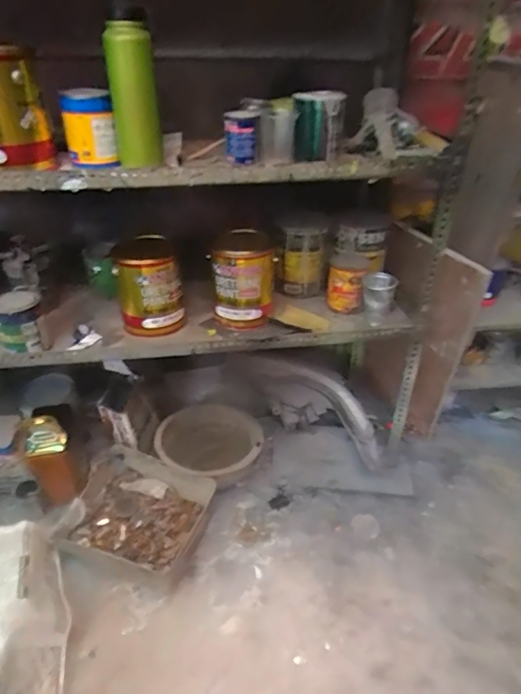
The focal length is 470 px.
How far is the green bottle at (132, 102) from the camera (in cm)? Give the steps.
Edge pixels: (123, 19), (141, 168)
True size ≈ 27.7 cm
Apparent size = √((141 - 123)² + (168 - 19)²) = 150 px
Distance = focal length · true size / apparent size = 470 · 27.7 / 150 = 86.8 cm
